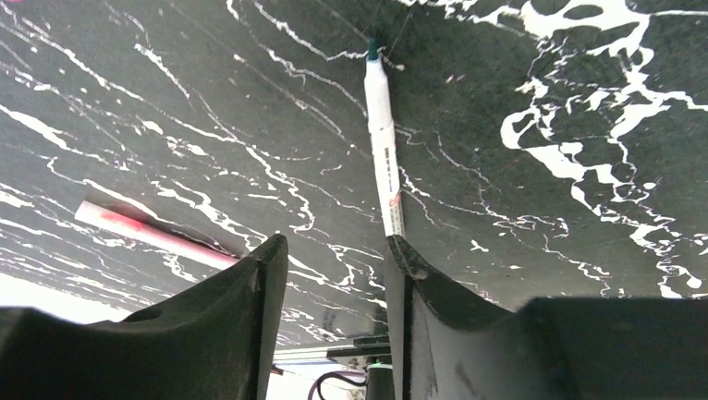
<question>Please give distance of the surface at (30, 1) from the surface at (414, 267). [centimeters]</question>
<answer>16.0 cm</answer>
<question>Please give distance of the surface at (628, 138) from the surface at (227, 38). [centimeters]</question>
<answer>15.1 cm</answer>
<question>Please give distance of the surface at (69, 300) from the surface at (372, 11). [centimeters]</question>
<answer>57.9 cm</answer>
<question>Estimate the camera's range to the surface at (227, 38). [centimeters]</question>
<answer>13.9 cm</answer>
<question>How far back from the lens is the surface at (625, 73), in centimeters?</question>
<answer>12.6 cm</answer>
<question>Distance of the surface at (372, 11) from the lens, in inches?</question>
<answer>4.8 in</answer>
